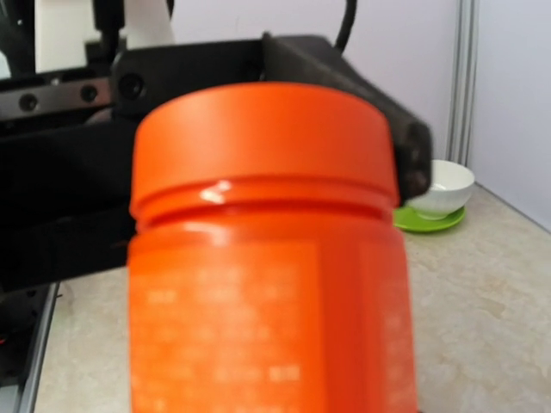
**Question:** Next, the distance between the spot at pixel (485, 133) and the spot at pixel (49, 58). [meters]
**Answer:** about 0.794 meters

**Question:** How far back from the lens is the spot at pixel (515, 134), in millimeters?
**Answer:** about 687 millimeters

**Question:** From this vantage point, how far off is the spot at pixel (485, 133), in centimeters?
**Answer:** about 76.6 centimeters

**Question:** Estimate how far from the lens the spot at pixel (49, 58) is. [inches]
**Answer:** about 5.3 inches

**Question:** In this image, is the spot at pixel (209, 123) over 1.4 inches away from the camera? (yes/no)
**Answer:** yes

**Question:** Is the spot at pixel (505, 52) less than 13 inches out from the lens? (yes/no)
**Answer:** no

